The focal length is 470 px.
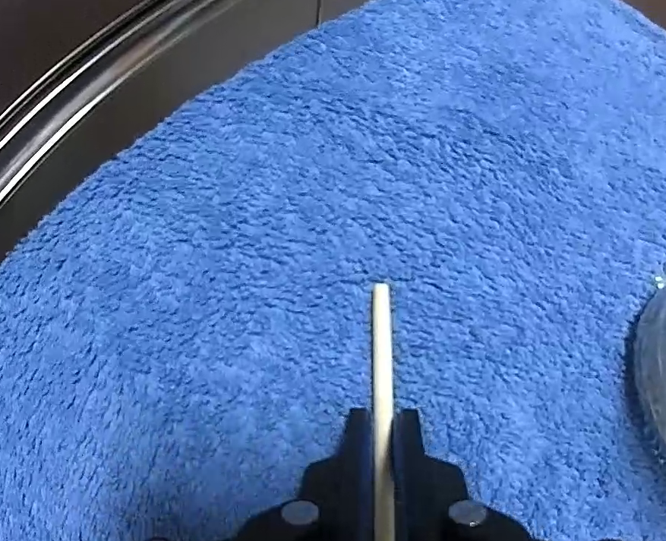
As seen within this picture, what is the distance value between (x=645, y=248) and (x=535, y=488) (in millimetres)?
112

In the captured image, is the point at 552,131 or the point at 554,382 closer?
the point at 554,382

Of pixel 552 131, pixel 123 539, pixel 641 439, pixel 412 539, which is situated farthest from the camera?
pixel 552 131

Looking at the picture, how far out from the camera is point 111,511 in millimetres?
111

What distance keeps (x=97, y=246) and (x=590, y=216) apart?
0.186m

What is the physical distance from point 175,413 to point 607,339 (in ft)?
0.483

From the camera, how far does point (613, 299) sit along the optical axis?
0.501 feet

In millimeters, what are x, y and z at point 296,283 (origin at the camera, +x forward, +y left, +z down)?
(145, 11, 4)

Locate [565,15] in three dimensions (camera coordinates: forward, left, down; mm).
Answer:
(232, -138, -162)

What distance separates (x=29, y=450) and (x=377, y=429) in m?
0.109

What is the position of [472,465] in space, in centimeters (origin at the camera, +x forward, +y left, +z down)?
(12.6, -4.1, 5.8)

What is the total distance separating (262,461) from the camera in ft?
0.402

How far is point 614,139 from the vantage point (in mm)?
189

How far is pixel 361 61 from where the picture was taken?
19.1cm

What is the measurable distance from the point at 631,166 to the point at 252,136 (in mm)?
170

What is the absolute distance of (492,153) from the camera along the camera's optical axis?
0.175 metres

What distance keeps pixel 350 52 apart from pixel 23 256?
15.7cm

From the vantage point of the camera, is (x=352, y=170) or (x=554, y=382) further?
(x=352, y=170)

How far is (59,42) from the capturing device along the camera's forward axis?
0.197m

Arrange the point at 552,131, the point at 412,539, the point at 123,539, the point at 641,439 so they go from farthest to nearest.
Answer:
the point at 552,131 > the point at 641,439 > the point at 123,539 > the point at 412,539

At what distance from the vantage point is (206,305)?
140mm

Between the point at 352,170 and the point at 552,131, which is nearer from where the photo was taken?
the point at 352,170

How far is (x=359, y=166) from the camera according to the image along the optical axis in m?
0.166
